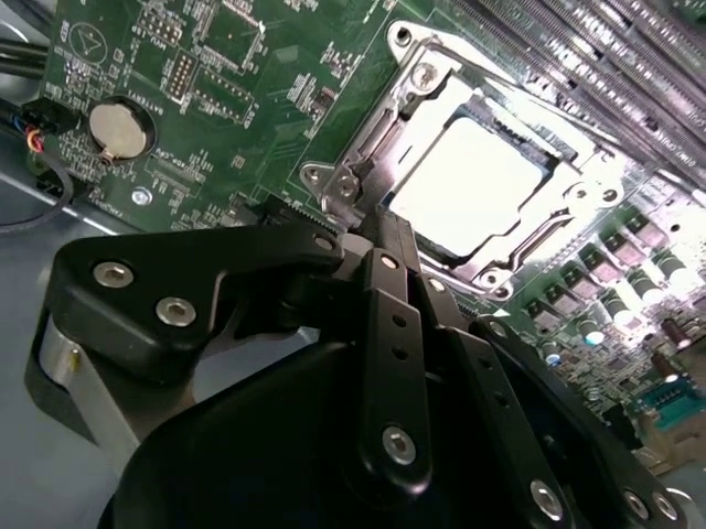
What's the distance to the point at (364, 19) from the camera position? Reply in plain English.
Its depth is about 13.3 cm.
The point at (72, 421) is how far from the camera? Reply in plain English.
8.1 cm.
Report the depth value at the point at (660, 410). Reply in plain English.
21.3 cm.
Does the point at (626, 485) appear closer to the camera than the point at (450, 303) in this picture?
Yes
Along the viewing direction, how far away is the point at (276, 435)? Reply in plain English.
Depth: 6.7 cm.
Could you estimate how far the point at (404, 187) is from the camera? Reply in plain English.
15.6 cm or so.
